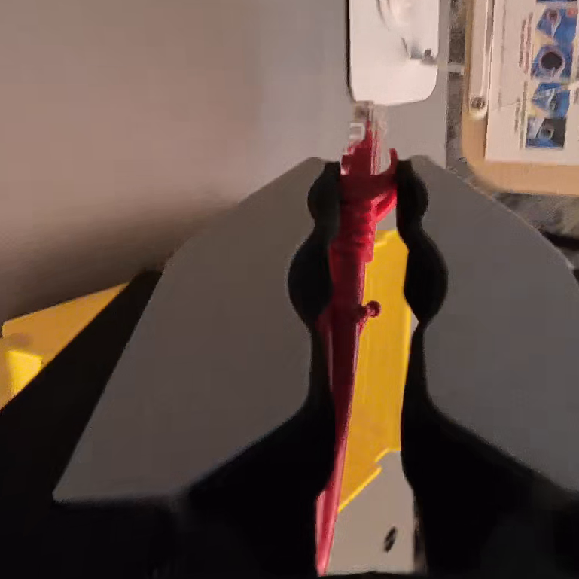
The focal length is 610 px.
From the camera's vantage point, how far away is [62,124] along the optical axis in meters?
0.369

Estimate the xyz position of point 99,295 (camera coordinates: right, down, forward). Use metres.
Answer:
(-0.113, 0.000, 0.398)

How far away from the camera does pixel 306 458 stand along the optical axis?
77 millimetres

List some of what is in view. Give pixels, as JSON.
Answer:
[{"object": "red cord", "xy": [354, 249]}]

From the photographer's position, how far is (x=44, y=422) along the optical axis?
79mm

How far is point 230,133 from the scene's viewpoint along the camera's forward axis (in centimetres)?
46.3

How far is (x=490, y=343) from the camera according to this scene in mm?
81

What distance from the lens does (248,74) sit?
0.461 metres

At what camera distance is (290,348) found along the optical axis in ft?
0.276

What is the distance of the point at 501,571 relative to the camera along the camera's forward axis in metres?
0.058
